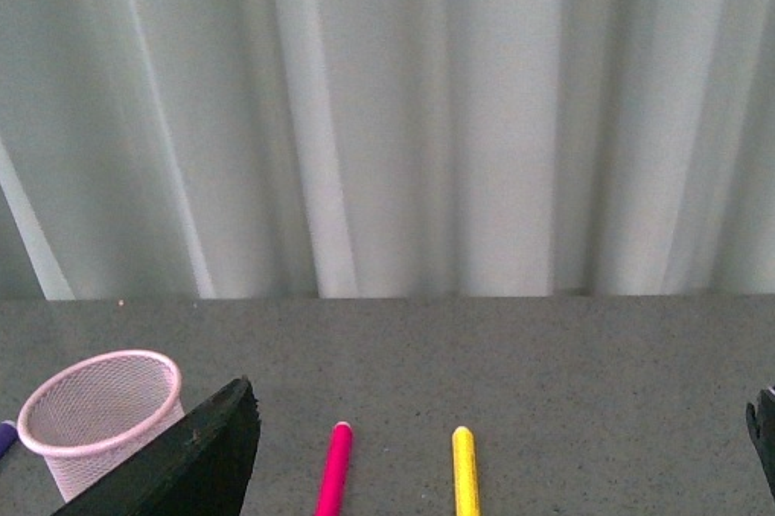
Measured at the fingertips, my distance to the yellow marker located at (465,455) is 0.355 m.
The arm's lateral step to align the jaws with the pink pen located at (335,466) is 0.087 m to the left.
Viewed through the wrist-mounted camera, the pink pen located at (335,466) is displaced vertically from the gripper's boresight by 0.269 m down.
Only counting the approach direction, the pink pen located at (335,466) is forward of the fingertip plane by 0.223 m.
